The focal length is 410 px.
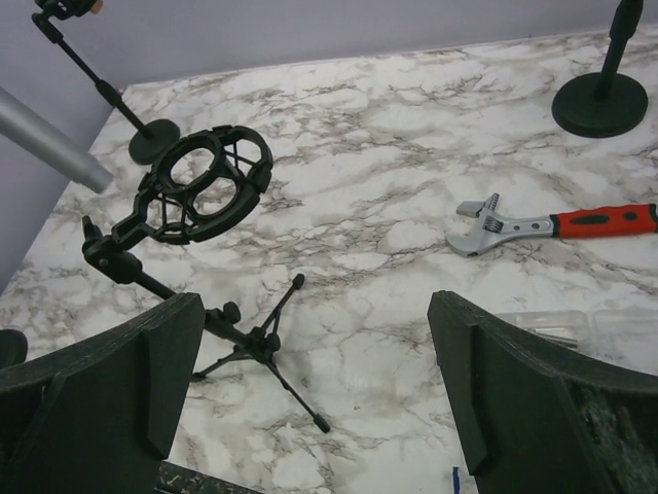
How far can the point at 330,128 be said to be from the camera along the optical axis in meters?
0.679

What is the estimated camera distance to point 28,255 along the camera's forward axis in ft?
2.471

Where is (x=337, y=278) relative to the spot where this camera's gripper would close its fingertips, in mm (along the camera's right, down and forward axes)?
(14, 19, 390)

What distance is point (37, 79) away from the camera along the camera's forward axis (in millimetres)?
807

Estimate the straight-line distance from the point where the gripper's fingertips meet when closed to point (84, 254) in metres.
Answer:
0.194

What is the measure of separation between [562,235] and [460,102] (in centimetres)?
27.1

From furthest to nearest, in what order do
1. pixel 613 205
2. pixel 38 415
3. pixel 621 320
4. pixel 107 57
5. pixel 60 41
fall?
1. pixel 107 57
2. pixel 60 41
3. pixel 613 205
4. pixel 621 320
5. pixel 38 415

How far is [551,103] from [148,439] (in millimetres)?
647

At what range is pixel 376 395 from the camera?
0.454 m

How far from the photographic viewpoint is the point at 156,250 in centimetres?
66.1

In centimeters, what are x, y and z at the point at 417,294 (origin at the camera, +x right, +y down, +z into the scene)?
(10.6, 5.6, 49.6)

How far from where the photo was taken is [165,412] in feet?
0.372

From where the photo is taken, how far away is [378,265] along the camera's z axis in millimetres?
530

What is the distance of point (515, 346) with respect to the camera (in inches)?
3.52

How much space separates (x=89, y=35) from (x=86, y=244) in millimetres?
829

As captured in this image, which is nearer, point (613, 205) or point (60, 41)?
point (613, 205)

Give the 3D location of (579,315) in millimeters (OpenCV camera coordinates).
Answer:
(267, 71, 431)

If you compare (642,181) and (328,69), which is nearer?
(642,181)

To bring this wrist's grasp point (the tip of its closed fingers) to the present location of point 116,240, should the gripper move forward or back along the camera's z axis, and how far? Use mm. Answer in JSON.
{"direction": "forward", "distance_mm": 117}

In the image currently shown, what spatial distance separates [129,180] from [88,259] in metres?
0.577

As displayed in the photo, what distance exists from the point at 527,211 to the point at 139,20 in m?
0.808

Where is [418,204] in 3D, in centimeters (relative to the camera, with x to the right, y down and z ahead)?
(12.0, -6.2, 55.7)

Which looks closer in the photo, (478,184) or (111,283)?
(478,184)

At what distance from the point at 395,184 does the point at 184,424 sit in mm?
426

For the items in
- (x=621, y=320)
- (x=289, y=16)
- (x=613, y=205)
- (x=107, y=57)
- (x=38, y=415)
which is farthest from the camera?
(x=107, y=57)

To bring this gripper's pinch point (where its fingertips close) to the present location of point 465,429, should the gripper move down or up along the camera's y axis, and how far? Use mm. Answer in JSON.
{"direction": "down", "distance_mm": 31}

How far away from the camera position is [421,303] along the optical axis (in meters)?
0.490
